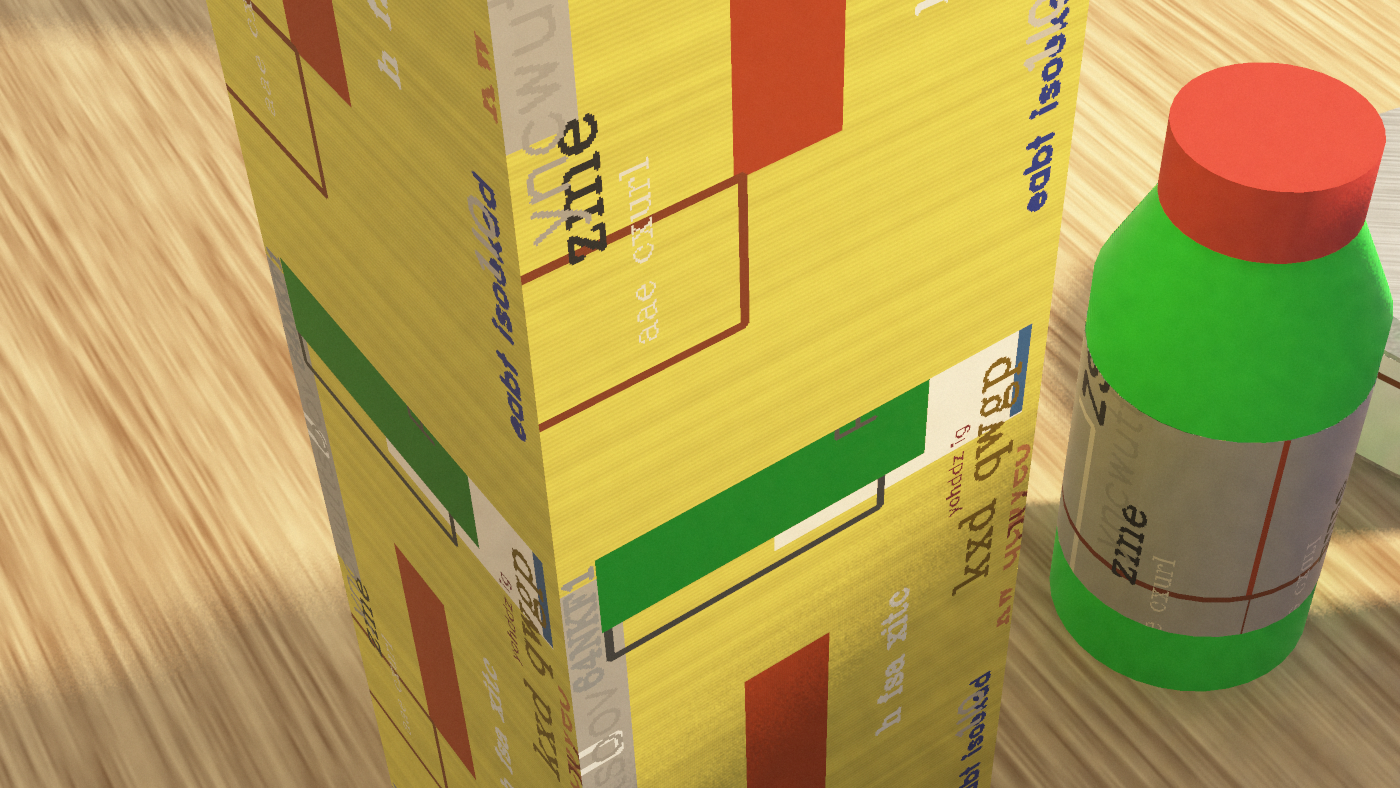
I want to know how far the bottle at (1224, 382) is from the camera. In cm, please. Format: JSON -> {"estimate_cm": 29.6}
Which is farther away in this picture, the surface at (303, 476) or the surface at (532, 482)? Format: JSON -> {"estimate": "surface at (303, 476)"}
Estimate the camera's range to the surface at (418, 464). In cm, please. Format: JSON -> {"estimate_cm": 23.2}
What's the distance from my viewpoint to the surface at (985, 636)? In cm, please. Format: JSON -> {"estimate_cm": 27.1}
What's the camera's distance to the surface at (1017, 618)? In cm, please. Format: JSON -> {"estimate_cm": 35.9}
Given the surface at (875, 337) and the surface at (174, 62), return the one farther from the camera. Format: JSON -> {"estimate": "surface at (174, 62)"}
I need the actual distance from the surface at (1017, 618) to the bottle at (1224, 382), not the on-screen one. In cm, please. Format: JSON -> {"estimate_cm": 7.7}
